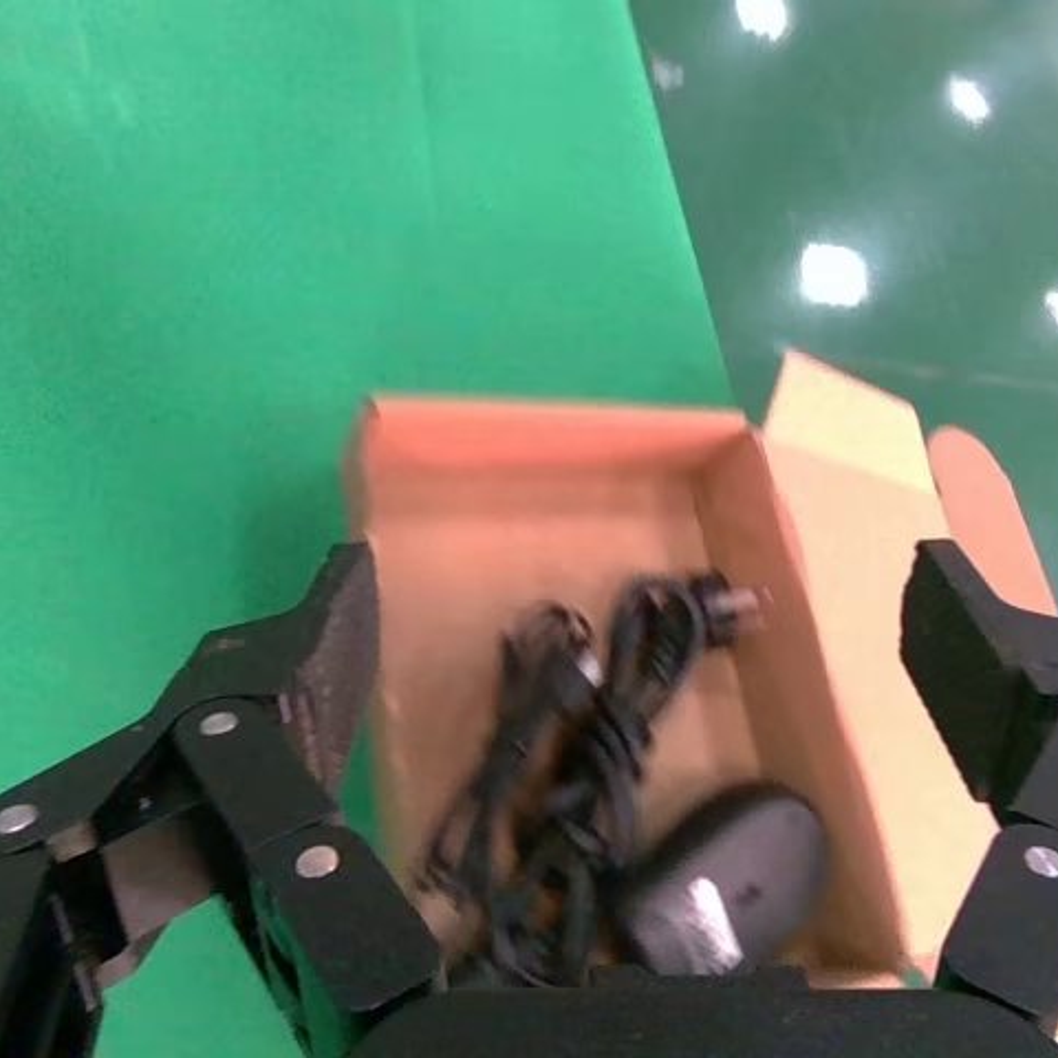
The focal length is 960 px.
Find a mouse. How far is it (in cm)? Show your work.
Position in the image: (726, 869)
Opposite edges: (674, 829), (781, 949)
Size in the image = √((781 − 674)² + (949 − 829)²) = 161 px
Physical size ≈ 6.0 cm
Distance from the camera = focal length × physical size ÷ size in the image = 960 × 6.0 ÷ 161 = 35.8 cm
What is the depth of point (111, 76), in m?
0.428
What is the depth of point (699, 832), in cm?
36.7
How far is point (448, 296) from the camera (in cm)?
45.8
